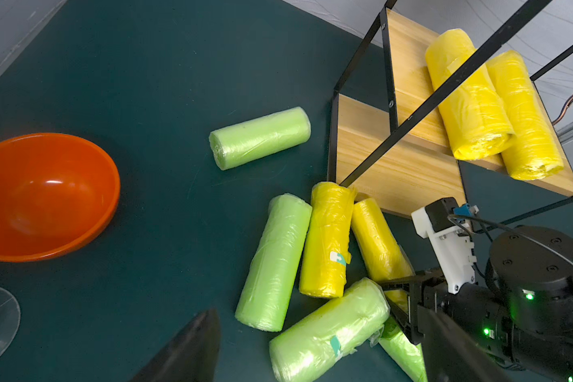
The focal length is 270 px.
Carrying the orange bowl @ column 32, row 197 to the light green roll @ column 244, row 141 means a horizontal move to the right in the frame.
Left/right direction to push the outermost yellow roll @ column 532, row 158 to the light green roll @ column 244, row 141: left.
